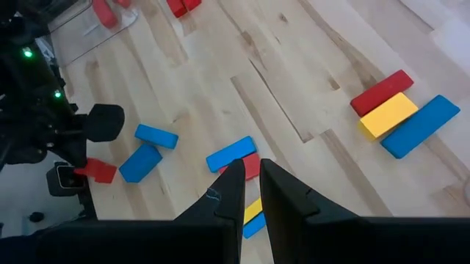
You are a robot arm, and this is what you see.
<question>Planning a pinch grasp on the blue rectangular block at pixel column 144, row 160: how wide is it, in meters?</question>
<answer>0.040 m</answer>
